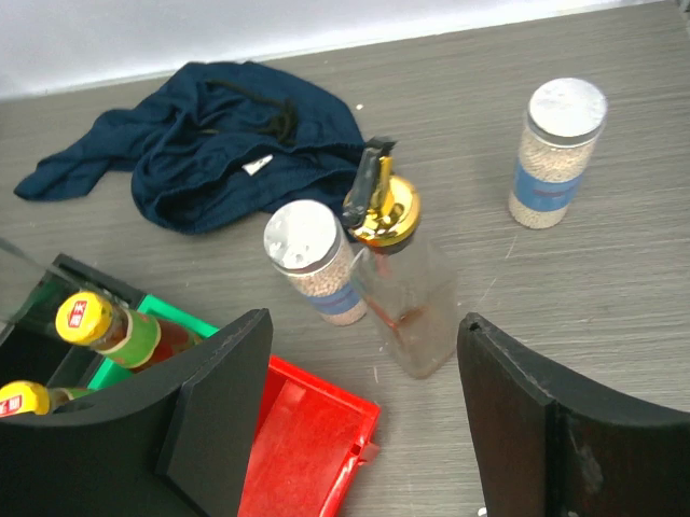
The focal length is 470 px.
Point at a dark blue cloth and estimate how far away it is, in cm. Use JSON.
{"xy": [182, 140], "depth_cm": 54.0}
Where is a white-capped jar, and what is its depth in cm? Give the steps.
Location: (567, 107)
Edge pixels: (521, 139), (586, 165)
Size in the image = sqrt((586 - 521)**2 + (165 - 139)**2) = 70 px
Real size ~ 5.7 cm
Distance = focal length * real size / size in the image = 470 * 5.7 / 70 = 38.3 cm
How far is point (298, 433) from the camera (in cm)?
43.0
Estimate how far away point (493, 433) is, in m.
0.107
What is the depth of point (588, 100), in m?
0.349
